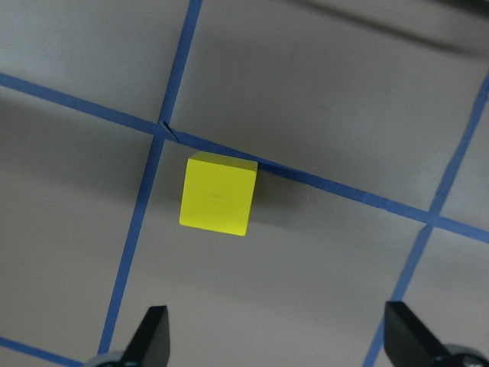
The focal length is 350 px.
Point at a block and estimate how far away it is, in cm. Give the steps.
Location: (219, 181)
Edges: (184, 187), (251, 198)
Size in the image = √((251 - 184)² + (198 - 187)²) = 68 px
Physical size ≈ 4.6 cm
Distance from the camera = focal length · physical size / size in the image = 350 · 4.6 / 68 = 23.7 cm
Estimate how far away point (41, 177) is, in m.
0.298
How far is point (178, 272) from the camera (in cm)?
30.9
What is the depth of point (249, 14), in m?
0.270
